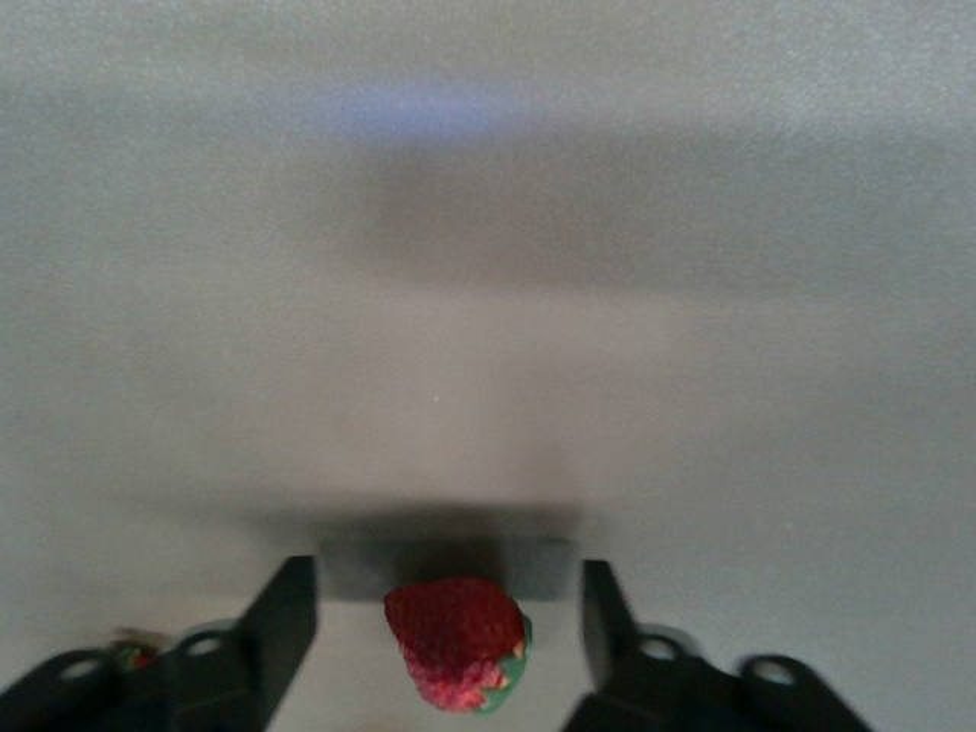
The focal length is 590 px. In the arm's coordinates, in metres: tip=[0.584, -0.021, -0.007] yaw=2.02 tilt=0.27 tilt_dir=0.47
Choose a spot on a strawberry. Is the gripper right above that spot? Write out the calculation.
Strawberry: at (462, 633)
Spot straight below the gripper: (452, 583)
Gap right in the image: about 0.003 m
Gap up in the image: about 0.004 m
Image right, in the arm's axes = (cos(yaw), sin(yaw)) = (cos(2.02), sin(2.02)) = (-0.434, 0.901)
Image up, in the arm's axes = (-sin(yaw), cos(yaw)) = (-0.901, -0.434)
Move = gap right * image right + gap up * image up = 0.003 * (-0.434, 0.901) + 0.004 * (-0.901, -0.434) = (-0.005, 0.001) m
New position = tip + move = (0.584, -0.021) + (-0.005, 0.001) = (0.579, -0.020) m
Length of the move = sqrt((-0.005)^2 + 0.001^2) = 0.005 m
Lined up (within 0.02 m)? 0.005 < 0.02, so yes
